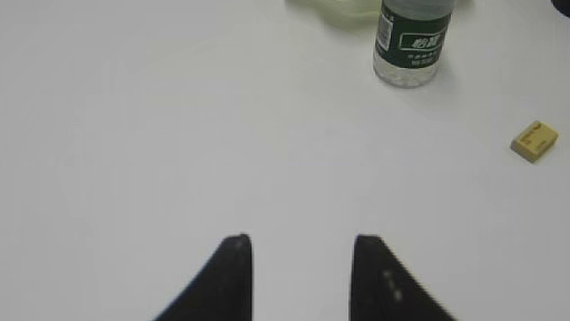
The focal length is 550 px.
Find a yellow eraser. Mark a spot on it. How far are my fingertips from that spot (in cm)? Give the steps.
Where the fingertips would meet: at (300, 291), depth ~ 12.0 cm
Yellow eraser: at (537, 137), depth ~ 43.8 cm
Ahead = object depth - fingertip depth = 43.8 - 12.0 = 31.8 cm
Right of the fingertips ~ 19.5 cm
Down from the fingertips ~ -2.9 cm
Total distance = sqrt(ahead**2 + right**2 + down**2) = sqrt(31.8**2 + 19.5**2 + (-2.9)**2) = 37.4 cm
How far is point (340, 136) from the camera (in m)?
0.455
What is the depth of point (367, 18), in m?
0.557
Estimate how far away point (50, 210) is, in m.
0.410
